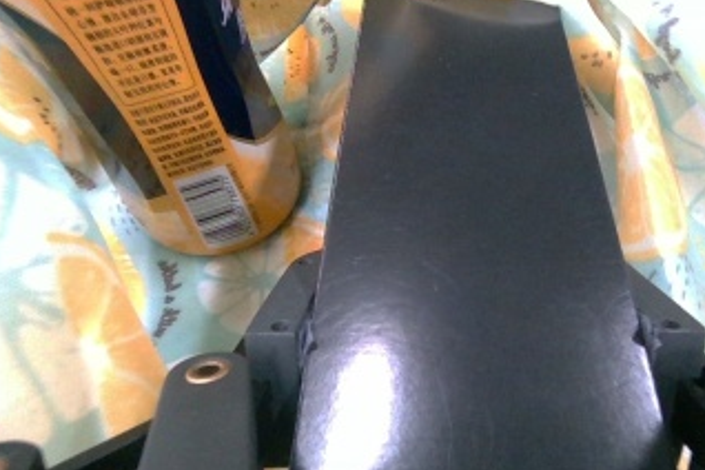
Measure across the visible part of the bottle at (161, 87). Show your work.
True size ~ 4.4 cm
Edges: (98, 129), (244, 33)
Apparent size = sqrt((244 - 98)**2 + (129 - 33)**2) = 175 px
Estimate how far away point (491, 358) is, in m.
0.072
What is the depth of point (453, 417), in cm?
6.7
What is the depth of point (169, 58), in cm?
10.9
